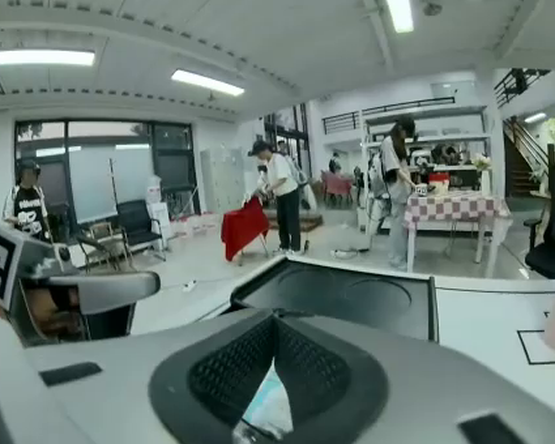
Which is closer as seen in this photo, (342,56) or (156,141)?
(342,56)

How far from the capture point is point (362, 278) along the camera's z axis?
26.1cm

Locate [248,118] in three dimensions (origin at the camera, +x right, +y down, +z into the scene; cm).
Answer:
(-73.4, -267.3, 464.6)

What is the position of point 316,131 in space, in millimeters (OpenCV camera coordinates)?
(1448, -3304, 6698)

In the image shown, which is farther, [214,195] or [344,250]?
[214,195]

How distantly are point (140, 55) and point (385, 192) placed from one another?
3508 mm

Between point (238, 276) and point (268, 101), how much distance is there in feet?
12.35

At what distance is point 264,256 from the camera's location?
273.7 cm

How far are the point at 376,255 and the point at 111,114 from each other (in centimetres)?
516.5

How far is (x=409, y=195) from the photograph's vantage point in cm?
166.7

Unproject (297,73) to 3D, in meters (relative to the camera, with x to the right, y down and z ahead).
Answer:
(0.369, -2.653, 2.991)

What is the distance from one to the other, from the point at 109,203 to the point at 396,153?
4.59m

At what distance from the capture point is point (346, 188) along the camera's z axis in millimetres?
4504

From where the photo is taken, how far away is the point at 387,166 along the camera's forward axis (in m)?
1.66

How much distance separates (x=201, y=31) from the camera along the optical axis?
5.475 feet

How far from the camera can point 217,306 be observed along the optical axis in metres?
0.35

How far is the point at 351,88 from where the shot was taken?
11.207 feet

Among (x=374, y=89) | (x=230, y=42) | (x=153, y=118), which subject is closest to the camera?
(x=230, y=42)

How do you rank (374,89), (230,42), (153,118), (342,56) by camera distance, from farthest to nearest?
1. (374,89)
2. (153,118)
3. (342,56)
4. (230,42)

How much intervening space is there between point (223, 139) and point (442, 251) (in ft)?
16.41

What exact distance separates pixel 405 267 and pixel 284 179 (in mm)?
1680

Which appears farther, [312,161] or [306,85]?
[312,161]

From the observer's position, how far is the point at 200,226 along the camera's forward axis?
13.134 feet
